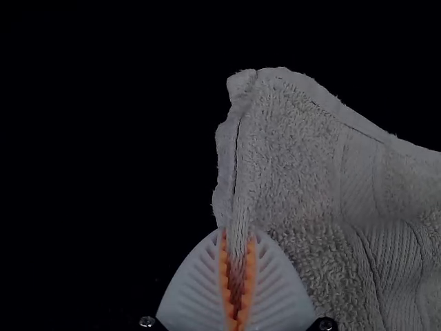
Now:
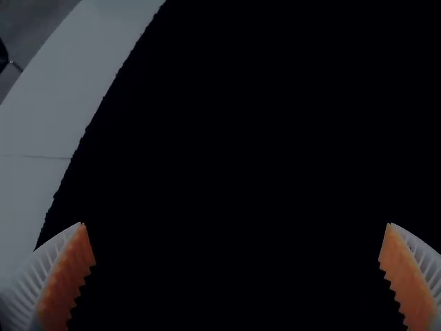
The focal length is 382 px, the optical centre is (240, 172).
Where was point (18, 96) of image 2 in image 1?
out of view
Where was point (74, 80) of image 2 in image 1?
out of view
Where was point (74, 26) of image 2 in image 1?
out of view
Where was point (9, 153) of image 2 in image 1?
out of view
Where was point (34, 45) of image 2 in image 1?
out of view
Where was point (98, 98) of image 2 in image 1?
out of view
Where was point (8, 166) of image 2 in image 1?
out of view
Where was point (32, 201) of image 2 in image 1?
out of view
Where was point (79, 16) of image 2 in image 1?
out of view
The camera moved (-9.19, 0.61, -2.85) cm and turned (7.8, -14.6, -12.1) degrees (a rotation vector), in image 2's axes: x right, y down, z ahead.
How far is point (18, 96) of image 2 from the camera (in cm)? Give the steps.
Match in image 1: out of view, so can't triangulate
Estimated depth ≈ 41.6 cm
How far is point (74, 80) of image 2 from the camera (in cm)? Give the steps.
Match in image 1: out of view, so can't triangulate
Estimated depth ≈ 40.7 cm
